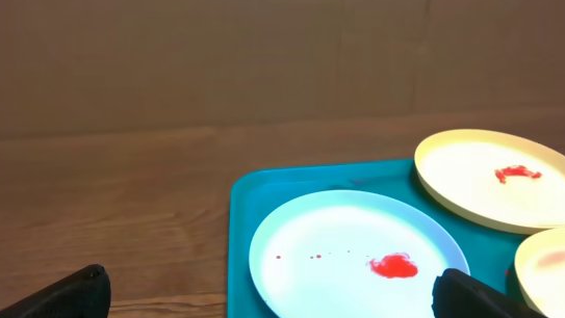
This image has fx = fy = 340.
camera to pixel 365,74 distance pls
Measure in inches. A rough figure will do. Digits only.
24
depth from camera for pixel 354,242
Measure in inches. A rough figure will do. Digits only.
13
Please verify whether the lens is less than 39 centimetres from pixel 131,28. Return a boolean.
false
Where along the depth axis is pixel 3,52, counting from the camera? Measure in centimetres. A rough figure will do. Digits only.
53
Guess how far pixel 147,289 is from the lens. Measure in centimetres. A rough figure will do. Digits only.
30
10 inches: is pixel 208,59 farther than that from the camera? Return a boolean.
true
